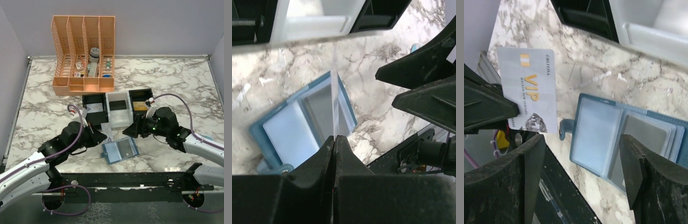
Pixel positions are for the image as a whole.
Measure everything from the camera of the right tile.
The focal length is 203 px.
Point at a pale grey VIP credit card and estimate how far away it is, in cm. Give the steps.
Position in the image: (528, 91)
Edges: (524, 48), (530, 130)
Size in the image = sqrt((530 - 524)^2 + (130 - 48)^2) = 82 px
True size: about 8.2 cm
Distance = focal length * true size / size in the image = 203 * 8.2 / 82 = 20.3 cm
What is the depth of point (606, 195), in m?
0.268
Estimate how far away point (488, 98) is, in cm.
19.1
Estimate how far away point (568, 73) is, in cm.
33.1
